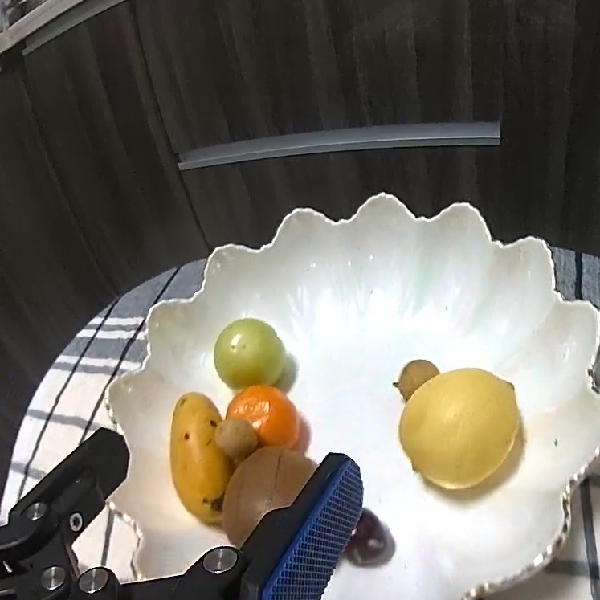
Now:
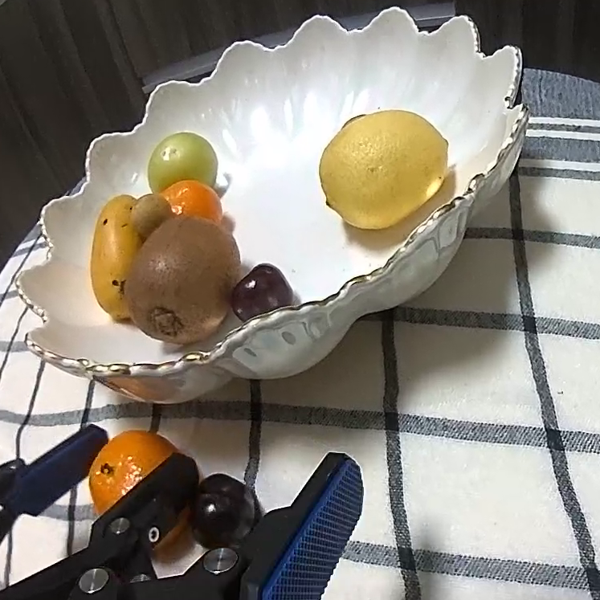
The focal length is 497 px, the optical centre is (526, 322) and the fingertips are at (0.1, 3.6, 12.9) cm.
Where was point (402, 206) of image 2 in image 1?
[482, 472]
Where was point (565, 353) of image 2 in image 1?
out of view
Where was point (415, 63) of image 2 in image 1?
[485, 280]
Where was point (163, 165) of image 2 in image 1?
[232, 359]
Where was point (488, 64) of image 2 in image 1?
[568, 310]
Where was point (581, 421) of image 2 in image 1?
out of view
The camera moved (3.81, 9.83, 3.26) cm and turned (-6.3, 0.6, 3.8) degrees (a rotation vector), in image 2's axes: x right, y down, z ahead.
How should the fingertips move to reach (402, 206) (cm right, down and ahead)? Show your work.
Same point in image 1: (482, 472)
Lens distortion: small
Corrected for the turn = (482, 472) rotated by (6.3, -0.6, -3.8) degrees = (486, 417)
Disparity in y = 417 - 206 = 211 px
Pixels from centre = 417 - 322 = 95 px
Depth = (focal length * move down - pixels from centre * move ahead) / disparity = (497 * 9.83 - 95 * 3.26) / 211 = (4885.51 - 309.7) / 211 = 4575.81 / 211 = 21.7 cm
Right of the camera ≈ -5.7 cm
Down from the camera ≈ -5.3 cm
From the fingertips = (right, down, depth) - fingertips = (-5.7, -5.3, 21.7) - (0.1, 3.6, 12.9) = (-5.8, -8.9, 8.8) cm
Would the fingertips close on that exact spot? no
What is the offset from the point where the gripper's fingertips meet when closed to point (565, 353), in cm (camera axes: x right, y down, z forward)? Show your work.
Same point in image 1: out of view, so can't triangulate
Depth by eye ≈ 19.9 cm
Right of the camera = (x - centre x) * depth / focal length = (565 - 526) * 19.9 / 497 = 1.6 cm
Down from the camera = (y - centre y) * depth / focal length = (353 - 322) * 19.9 / 497 = 1.2 cm
From the fingertips = (right, down, depth) - fingertips = (1.6, 1.2, 19.9) - (0.1, 3.6, 12.9) = (1.5, -2.4, 7.0) cm
Would the fingertips close on that exact spot? no
